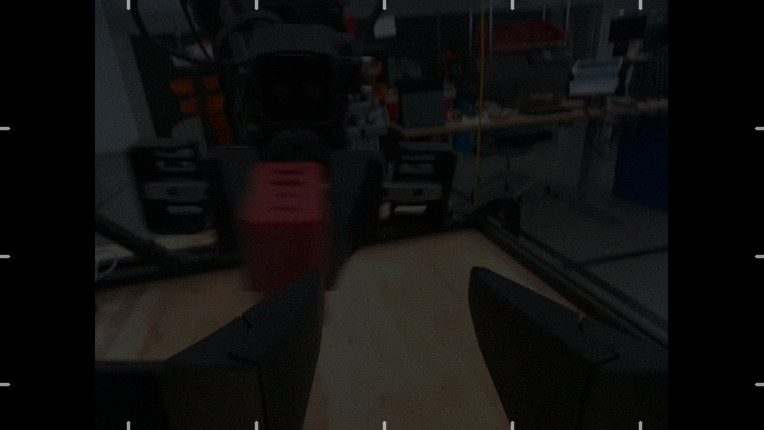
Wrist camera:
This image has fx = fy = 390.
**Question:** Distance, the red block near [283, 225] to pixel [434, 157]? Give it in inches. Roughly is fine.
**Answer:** roughly 5 inches

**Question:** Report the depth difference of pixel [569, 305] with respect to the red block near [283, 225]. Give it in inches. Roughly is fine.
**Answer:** roughly 13 inches

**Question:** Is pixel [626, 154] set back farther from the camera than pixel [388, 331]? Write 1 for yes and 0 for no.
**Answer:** 1

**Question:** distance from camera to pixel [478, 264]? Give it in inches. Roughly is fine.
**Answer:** roughly 22 inches

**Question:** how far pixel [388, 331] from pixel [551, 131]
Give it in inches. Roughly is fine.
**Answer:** roughly 122 inches

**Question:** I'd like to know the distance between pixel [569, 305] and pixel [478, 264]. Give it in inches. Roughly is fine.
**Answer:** roughly 5 inches

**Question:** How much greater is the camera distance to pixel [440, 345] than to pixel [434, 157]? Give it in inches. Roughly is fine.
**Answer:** roughly 7 inches

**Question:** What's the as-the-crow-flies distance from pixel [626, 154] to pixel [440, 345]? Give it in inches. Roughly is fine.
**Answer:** roughly 127 inches

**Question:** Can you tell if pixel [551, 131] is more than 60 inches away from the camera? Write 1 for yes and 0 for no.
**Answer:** 1

